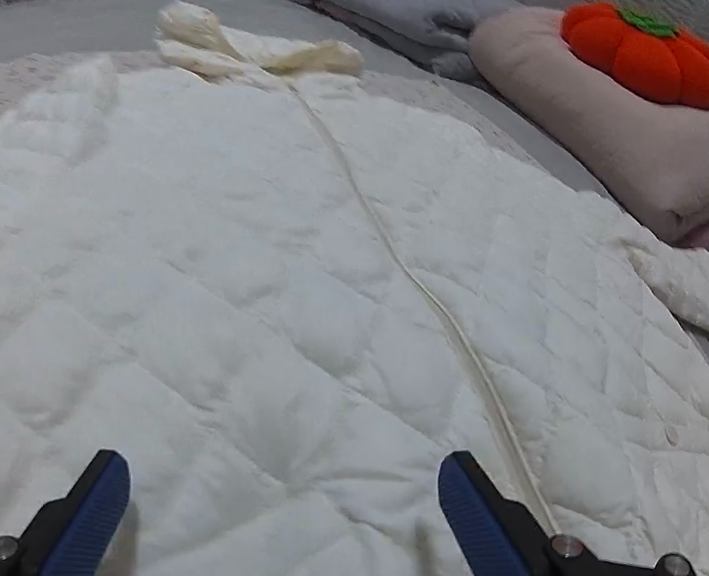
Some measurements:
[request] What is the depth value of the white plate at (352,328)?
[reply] not in this picture
[request] Is a cream quilted jacket visible? (yes/no)
[reply] yes
[request] What's the camera depth reading for the surface at (460,514)?
[reply] 9.3cm
